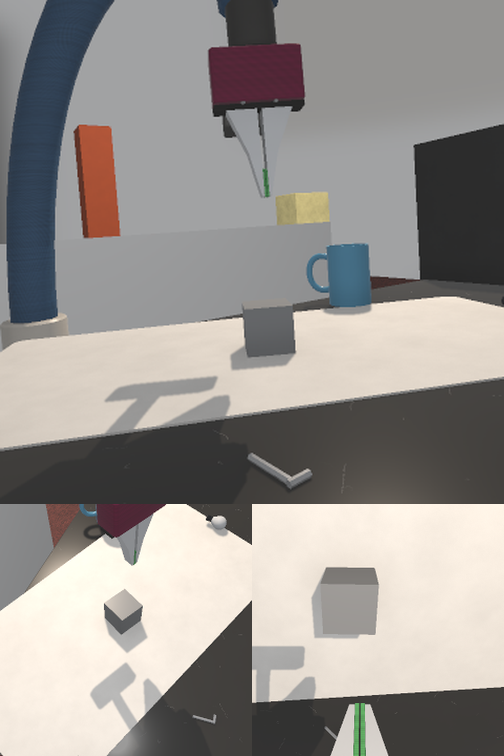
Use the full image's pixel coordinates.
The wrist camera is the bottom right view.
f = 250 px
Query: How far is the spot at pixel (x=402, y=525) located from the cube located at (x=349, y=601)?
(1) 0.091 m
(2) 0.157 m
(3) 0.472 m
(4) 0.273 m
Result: (1)
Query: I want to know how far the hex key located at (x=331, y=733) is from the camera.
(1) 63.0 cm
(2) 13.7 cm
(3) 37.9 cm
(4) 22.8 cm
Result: (3)
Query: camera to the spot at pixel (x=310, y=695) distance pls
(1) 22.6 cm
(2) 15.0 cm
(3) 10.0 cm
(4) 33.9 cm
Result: (4)
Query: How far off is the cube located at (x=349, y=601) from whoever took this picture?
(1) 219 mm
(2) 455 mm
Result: (1)
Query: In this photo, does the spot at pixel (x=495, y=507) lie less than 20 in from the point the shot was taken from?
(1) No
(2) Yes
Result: (2)
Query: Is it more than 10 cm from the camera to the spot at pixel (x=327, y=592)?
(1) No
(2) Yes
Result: (2)
